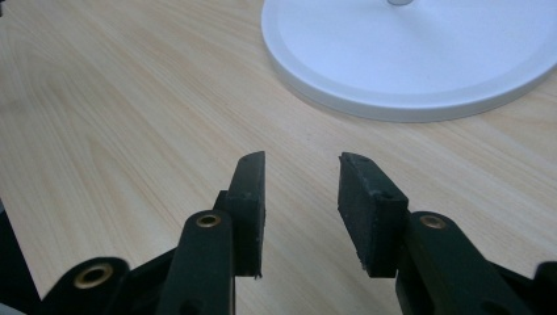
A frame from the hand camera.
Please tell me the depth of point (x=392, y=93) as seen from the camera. Approx. 17 cm.
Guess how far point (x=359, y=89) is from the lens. Approx. 17 cm.
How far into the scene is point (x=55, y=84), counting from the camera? Approx. 25 cm.
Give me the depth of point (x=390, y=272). Approx. 8 cm.
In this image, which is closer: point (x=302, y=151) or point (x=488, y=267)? Point (x=488, y=267).
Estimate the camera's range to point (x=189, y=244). Approx. 6 cm.
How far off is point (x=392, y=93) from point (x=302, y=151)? Approx. 6 cm.
